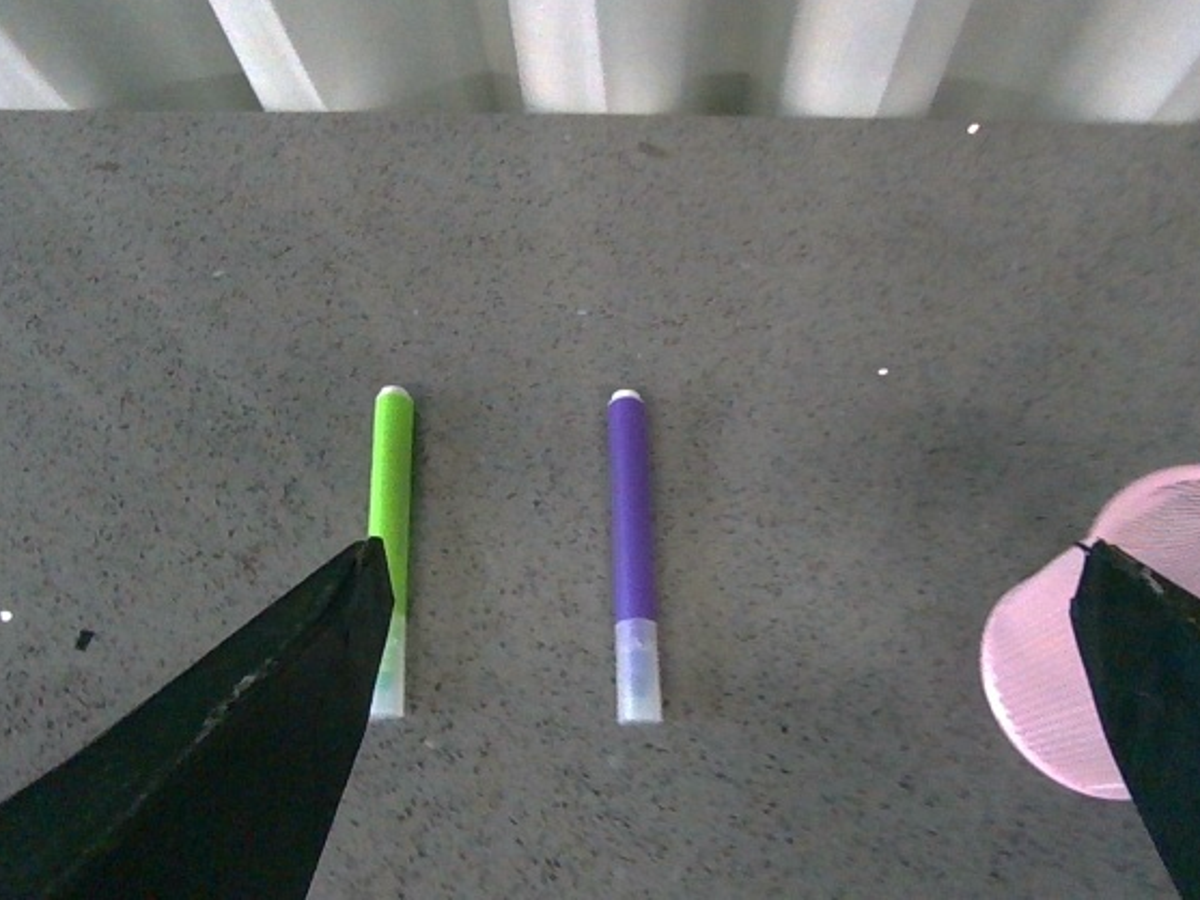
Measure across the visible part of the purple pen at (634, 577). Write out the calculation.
Real size ~ 13.1 cm
Endpoints: (628, 390), (639, 721)
Size in the image = sqrt((639 - 628)**2 + (721 - 390)**2) = 331 px
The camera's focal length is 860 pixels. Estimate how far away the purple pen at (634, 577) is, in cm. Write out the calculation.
Depth = focal length * real size / size in the image = 860 * 13.1 / 331 = 34.0 cm
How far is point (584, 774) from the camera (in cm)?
29.7
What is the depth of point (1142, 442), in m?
0.367
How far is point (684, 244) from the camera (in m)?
0.420
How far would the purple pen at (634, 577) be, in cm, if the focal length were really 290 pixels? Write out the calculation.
Depth = focal length * real size / size in the image = 290 * 13.1 / 331 = 11.5 cm
